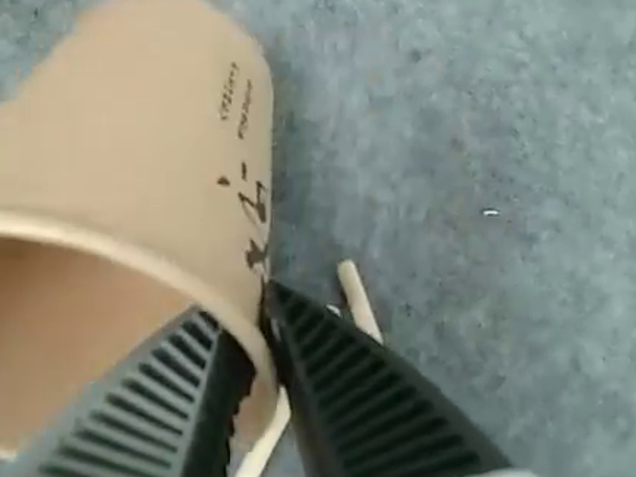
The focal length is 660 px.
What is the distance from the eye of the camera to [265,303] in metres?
0.118

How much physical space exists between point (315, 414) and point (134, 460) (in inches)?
0.96

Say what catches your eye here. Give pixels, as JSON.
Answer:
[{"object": "paper cup", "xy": [103, 190]}]

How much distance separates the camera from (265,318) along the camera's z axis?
116 millimetres

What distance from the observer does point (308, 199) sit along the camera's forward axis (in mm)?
194

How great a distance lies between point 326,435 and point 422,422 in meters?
0.013

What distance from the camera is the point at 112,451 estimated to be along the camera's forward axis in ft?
0.289

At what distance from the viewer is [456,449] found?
87mm

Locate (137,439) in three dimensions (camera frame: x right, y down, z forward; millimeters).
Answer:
(-24, 27, 90)

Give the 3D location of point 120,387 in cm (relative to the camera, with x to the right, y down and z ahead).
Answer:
(-2.9, 2.1, 9.7)

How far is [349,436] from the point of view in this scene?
0.289 feet

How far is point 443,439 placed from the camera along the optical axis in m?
0.088

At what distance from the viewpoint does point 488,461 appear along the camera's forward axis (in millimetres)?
85

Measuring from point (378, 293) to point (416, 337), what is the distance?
0.059 feet

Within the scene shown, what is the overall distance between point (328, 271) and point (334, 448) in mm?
110
